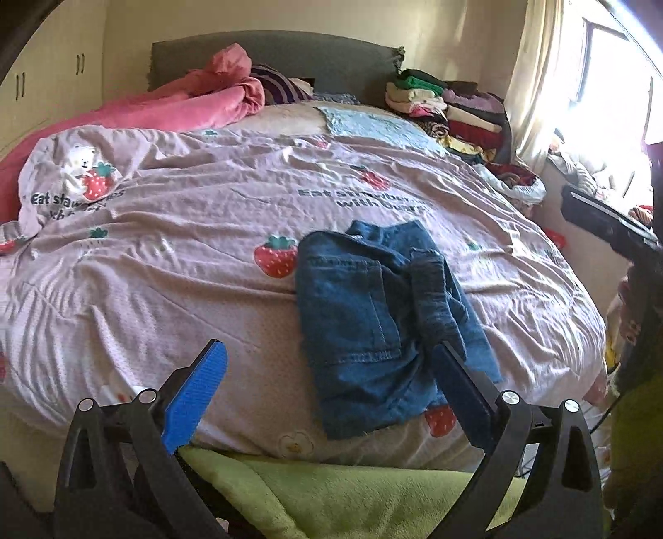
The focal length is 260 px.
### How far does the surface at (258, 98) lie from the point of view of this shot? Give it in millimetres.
919 millimetres

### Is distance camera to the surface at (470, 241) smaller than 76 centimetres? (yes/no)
yes

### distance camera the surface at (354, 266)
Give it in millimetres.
237 millimetres

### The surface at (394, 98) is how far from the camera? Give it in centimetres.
161.5 centimetres

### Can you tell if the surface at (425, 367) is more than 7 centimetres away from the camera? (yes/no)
yes

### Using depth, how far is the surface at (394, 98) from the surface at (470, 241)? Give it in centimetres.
182.4 centimetres

